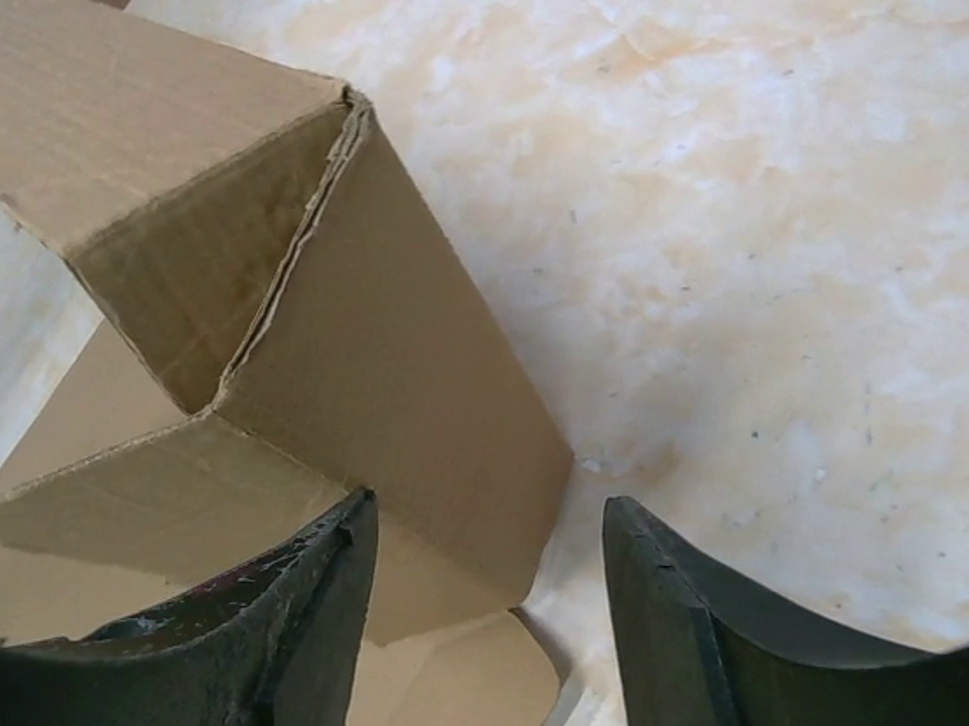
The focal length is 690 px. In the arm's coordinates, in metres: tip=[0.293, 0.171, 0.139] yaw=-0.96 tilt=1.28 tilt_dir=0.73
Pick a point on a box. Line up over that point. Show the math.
Box: at (297, 347)
Going straight down, the gripper lands at: (609, 593)
Offset right in the image ≈ -0.022 m
Offset up in the image ≈ 0.025 m
Image right, in the arm's axes = (cos(yaw), sin(yaw)) = (cos(-0.96), sin(-0.96)) = (0.574, -0.819)
Image up, in the arm's axes = (-sin(yaw), cos(yaw)) = (0.819, 0.574)
Move = offset right × image right + offset up × image up = -0.022 × (0.574, -0.819) + 0.025 × (0.819, 0.574) = (0.008, 0.032) m
Target = tip + move = (0.293, 0.171) + (0.008, 0.032) = (0.301, 0.203) m
Distance to move = √(0.008² + 0.032²) = 0.033 m
Already lined up (within 0.02 m)? 0.033 ≥ 0.02, so no
